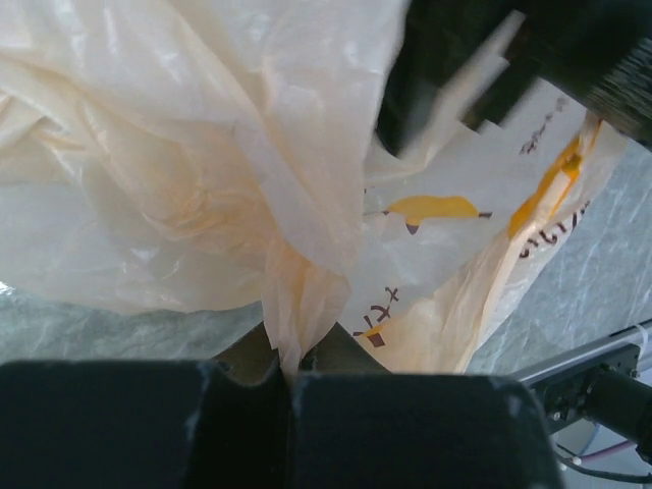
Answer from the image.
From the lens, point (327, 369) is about 3.1 inches away.
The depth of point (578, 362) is 17.3 inches.
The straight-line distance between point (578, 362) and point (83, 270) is 19.0 inches.
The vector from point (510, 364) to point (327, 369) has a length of 14.6 inches.
